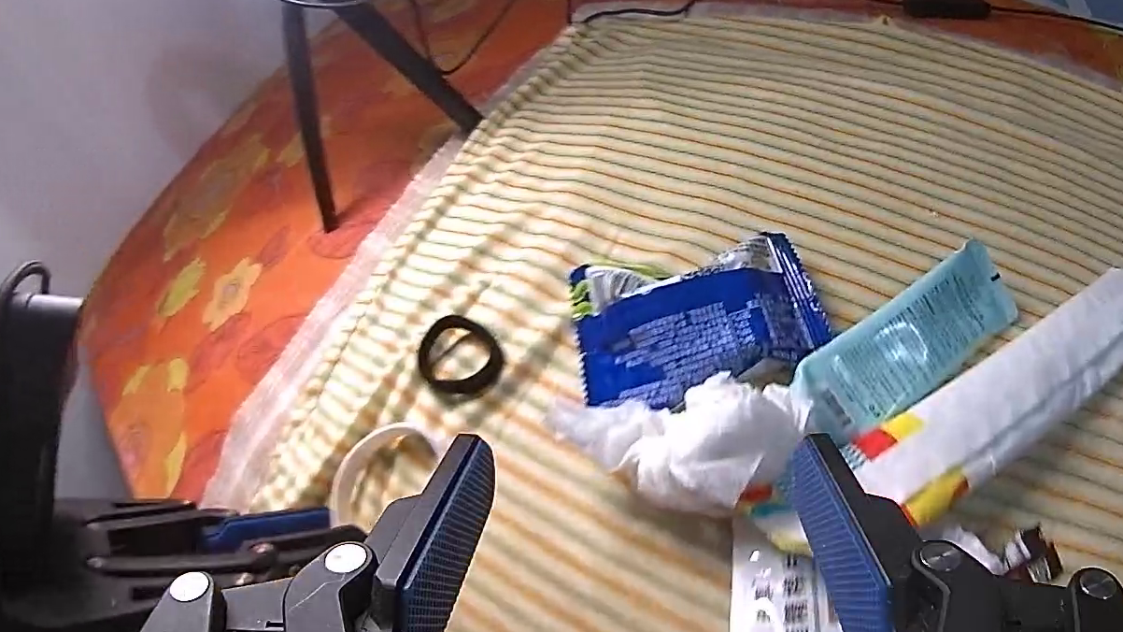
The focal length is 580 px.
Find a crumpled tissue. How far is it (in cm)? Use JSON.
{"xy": [703, 445], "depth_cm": 15.7}
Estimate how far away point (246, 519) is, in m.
0.169
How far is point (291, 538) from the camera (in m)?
0.162
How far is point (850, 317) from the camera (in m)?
0.216
